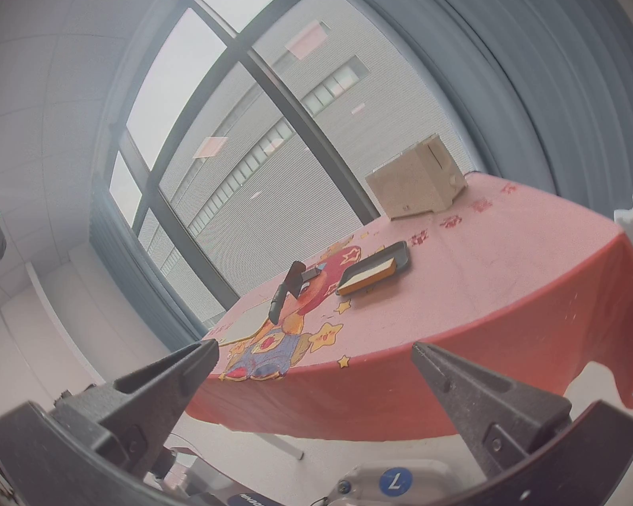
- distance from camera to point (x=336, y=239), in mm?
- 1248 mm
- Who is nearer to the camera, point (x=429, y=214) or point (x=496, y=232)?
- point (x=496, y=232)
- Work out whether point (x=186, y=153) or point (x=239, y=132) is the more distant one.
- point (x=186, y=153)
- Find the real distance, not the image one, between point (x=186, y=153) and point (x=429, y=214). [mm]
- 1668 mm
